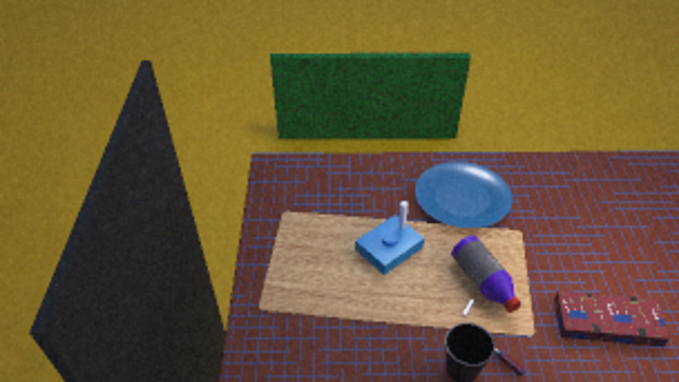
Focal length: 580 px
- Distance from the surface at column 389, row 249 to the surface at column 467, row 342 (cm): 25.7
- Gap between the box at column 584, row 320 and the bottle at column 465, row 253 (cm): 7.6
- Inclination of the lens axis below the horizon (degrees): 43
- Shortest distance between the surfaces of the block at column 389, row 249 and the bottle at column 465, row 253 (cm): 6.4
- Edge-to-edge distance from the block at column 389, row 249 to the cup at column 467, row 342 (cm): 21.1
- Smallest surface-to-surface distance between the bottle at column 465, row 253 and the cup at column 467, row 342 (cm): 10.4
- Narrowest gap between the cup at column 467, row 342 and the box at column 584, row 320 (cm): 16.8
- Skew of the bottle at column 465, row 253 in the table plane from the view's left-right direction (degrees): 65
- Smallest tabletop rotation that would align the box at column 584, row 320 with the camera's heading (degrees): 83
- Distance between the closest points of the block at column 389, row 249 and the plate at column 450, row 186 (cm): 6.9
